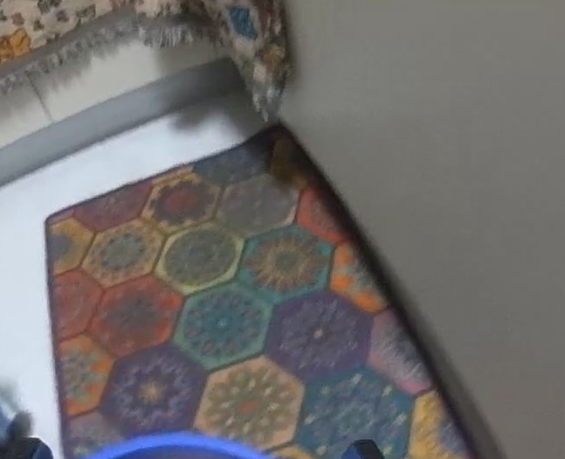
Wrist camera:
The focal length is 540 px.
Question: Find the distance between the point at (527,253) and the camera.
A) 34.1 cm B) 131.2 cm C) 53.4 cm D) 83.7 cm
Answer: A

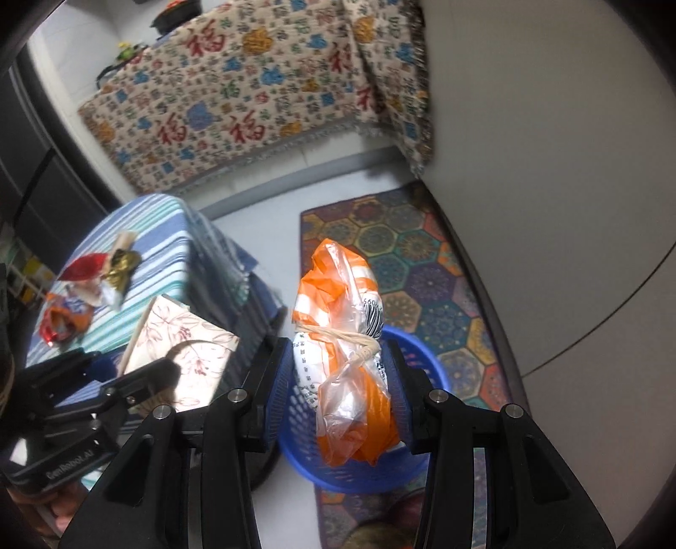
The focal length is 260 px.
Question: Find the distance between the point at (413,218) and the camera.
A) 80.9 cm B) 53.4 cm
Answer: A

